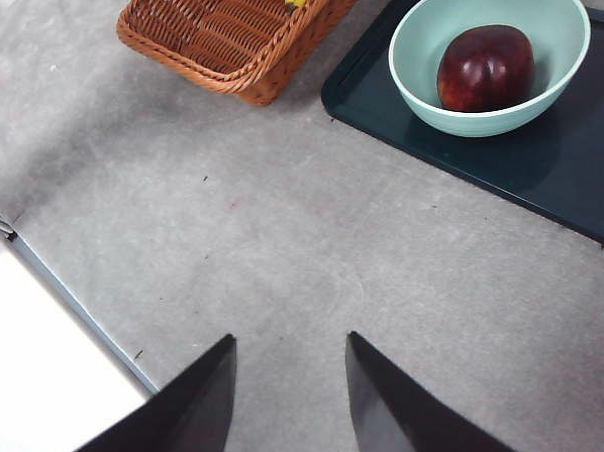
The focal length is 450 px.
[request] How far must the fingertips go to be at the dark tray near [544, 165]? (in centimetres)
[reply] 26.4 centimetres.
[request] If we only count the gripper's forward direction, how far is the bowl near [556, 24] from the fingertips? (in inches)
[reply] 9.0 inches.
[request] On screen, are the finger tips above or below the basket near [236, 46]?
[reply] Below.
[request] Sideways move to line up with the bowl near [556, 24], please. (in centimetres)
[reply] 17.7 centimetres right.
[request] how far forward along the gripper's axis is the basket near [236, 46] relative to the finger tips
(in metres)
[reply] 0.384 metres.
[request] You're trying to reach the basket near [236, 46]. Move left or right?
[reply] Left.
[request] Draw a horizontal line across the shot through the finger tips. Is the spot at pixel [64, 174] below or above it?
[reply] Above.
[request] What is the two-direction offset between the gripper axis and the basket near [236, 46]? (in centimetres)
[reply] 5.1 centimetres left, 8.7 centimetres up.
